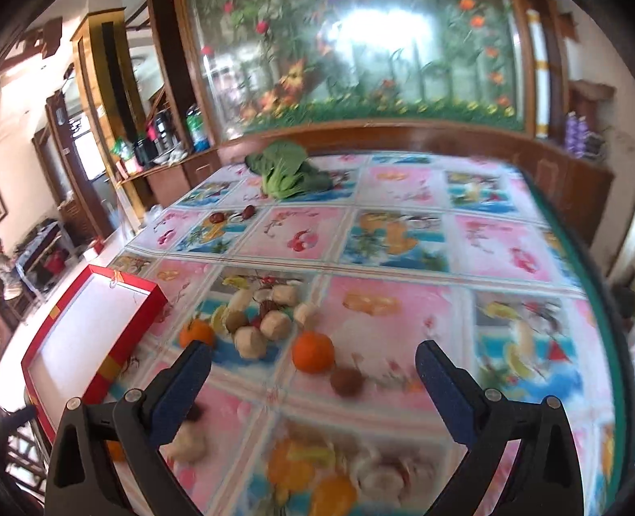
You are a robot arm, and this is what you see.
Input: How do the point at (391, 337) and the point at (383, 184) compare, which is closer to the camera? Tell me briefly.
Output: It looks like the point at (391, 337) is nearer.
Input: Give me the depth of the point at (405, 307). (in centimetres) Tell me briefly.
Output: It's roughly 21.7cm from the lens.
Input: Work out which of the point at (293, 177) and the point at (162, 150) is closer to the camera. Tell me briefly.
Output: The point at (293, 177).
